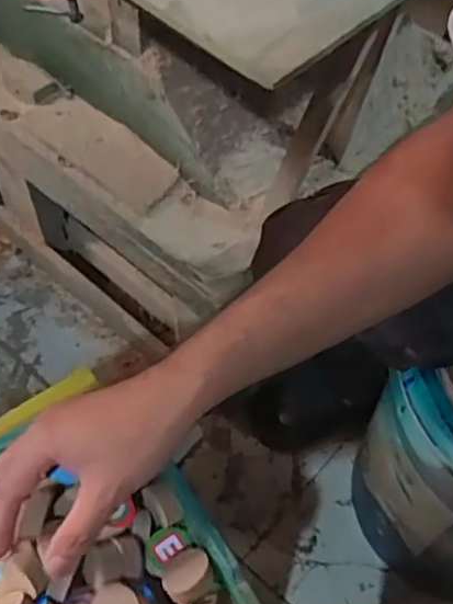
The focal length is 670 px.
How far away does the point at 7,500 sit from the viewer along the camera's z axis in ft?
1.205

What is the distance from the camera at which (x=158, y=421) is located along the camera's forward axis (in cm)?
36.2

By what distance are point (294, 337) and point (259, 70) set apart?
14.8cm

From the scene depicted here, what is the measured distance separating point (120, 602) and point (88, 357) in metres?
0.615

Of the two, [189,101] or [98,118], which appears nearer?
[189,101]

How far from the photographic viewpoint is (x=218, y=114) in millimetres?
661

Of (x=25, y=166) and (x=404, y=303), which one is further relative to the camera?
(x=25, y=166)

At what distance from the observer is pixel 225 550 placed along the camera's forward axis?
1.294 feet

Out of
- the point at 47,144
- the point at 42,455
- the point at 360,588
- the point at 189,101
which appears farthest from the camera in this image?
the point at 360,588

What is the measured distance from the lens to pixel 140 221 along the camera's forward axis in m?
0.679

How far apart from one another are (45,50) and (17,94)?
59mm

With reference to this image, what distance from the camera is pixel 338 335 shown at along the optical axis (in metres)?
0.397

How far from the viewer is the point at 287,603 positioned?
31.06 inches

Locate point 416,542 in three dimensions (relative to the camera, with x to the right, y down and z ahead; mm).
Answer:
(202, 256, 694)

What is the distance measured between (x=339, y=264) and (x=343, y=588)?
0.568 m

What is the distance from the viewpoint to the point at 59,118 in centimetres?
73.7

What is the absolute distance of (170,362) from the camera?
0.379 meters

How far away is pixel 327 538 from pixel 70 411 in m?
0.564

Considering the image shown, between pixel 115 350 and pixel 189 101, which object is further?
pixel 115 350

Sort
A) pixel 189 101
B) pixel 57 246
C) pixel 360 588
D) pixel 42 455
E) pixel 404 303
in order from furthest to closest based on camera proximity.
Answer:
pixel 57 246, pixel 360 588, pixel 189 101, pixel 404 303, pixel 42 455

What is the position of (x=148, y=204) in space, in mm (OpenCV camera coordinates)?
(-79, -98, 686)

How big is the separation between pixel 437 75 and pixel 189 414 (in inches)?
24.89

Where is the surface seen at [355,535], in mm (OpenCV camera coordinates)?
(165, 299, 834)
